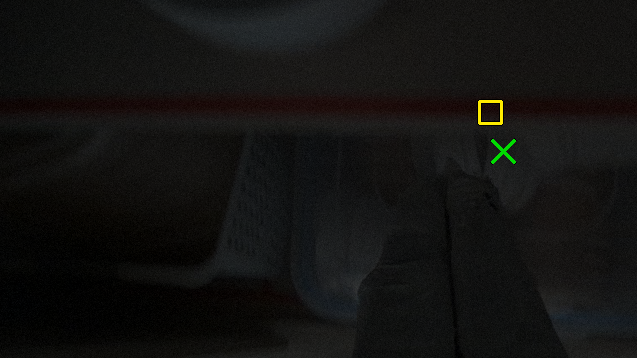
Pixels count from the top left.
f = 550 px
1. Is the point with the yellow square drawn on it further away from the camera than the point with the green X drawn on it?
no
